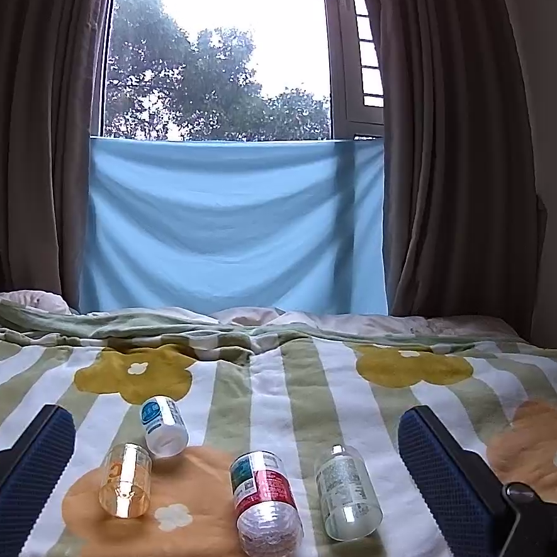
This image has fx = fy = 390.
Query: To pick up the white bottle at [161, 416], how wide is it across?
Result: Probably around 5.6 cm.
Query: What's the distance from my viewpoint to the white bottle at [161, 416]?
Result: 52.4 cm or so.
